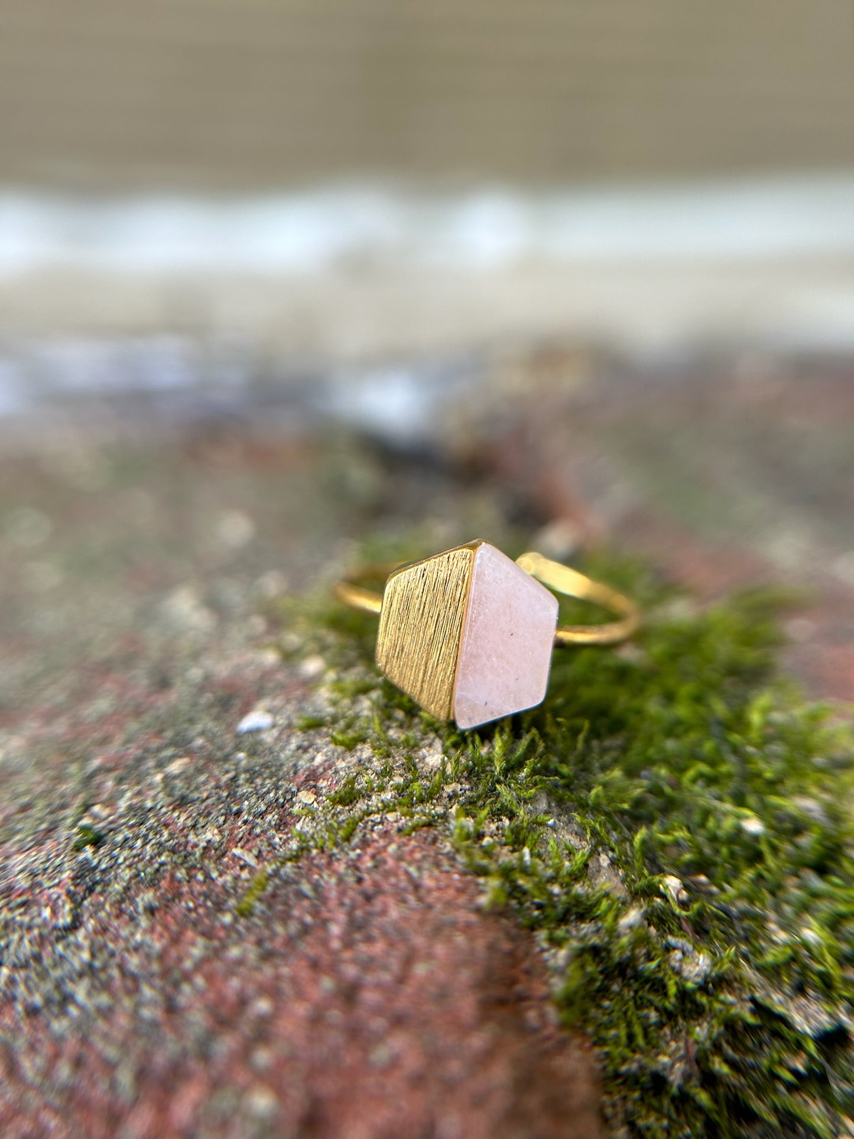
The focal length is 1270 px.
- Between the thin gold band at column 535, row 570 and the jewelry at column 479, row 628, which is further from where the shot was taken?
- The thin gold band
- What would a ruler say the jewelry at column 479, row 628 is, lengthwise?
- Around 0.02 m
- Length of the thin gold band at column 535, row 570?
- Around 0.02 m
